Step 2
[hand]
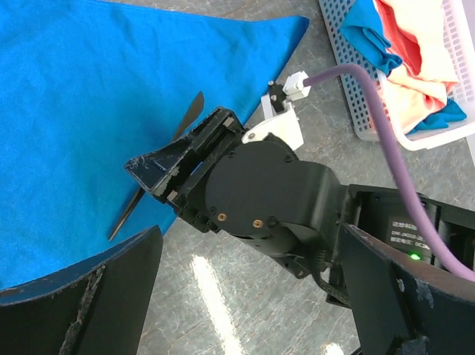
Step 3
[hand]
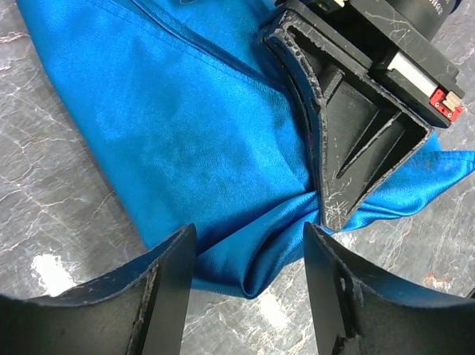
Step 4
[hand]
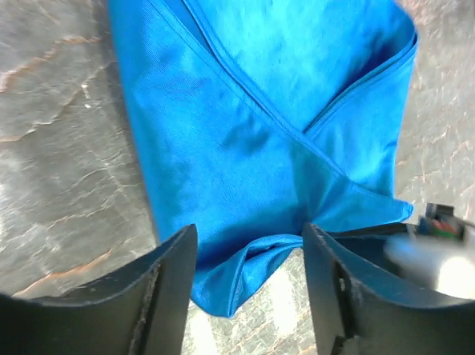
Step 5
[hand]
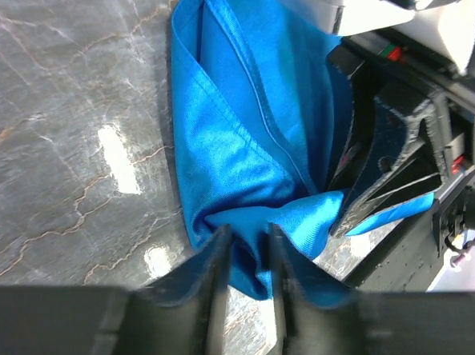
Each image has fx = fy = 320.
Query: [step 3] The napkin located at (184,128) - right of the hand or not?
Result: No.
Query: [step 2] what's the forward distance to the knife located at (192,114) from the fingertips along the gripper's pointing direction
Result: Close to 24.6cm.
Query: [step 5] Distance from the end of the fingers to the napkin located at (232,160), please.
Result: The napkin located at (232,160) is 4.3cm away.
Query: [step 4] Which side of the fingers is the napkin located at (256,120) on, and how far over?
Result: My estimate is 0.5cm to the right.
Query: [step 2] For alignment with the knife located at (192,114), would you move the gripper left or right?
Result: Left!
